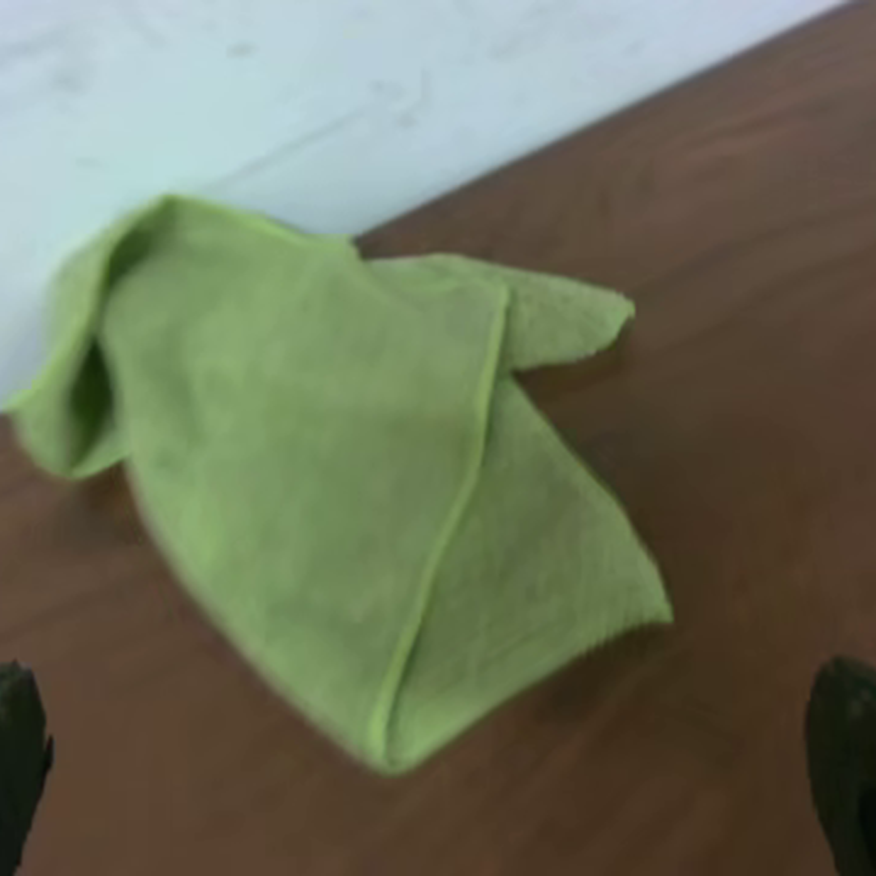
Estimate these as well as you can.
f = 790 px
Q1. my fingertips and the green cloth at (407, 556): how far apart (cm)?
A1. 16.8 cm

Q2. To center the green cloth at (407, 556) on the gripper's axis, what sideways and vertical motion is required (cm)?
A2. left: 0.3 cm; down: 7.5 cm

